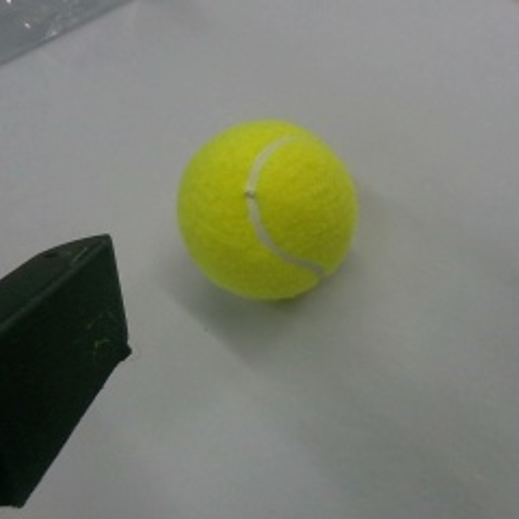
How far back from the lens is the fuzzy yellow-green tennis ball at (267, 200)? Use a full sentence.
The fuzzy yellow-green tennis ball at (267, 200) has a depth from the camera of 14.7cm.

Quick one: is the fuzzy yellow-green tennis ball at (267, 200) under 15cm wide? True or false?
True.

